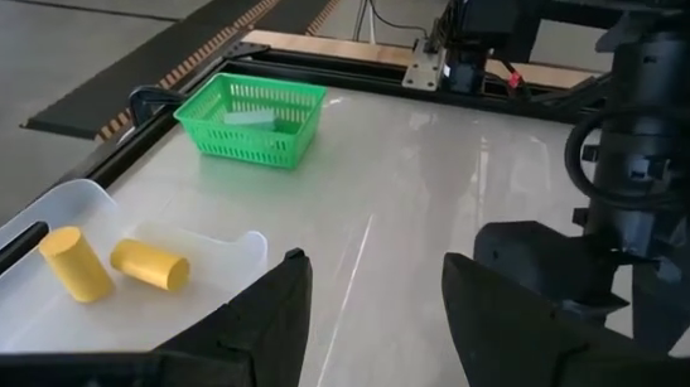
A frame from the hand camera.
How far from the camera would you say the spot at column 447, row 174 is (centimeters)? 48.0 cm
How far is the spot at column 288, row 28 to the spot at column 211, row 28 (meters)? 0.577 m
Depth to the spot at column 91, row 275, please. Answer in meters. 0.328 m
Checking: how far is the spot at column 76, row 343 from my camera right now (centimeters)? 31.3 cm
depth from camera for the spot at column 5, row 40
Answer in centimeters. 287.4 cm
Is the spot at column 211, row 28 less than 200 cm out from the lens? no
